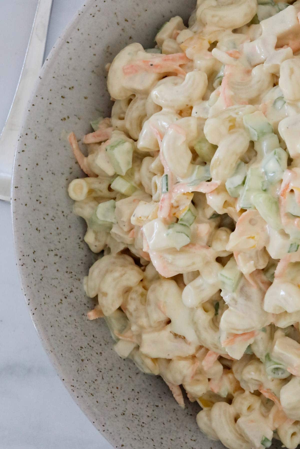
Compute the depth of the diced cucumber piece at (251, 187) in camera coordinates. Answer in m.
0.254
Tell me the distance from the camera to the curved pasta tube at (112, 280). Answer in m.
0.289
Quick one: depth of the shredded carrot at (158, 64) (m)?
0.288
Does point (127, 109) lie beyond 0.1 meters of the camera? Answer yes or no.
yes
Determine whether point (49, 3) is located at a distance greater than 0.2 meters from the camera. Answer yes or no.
yes
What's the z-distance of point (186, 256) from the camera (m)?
0.269
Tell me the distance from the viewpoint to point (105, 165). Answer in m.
0.291
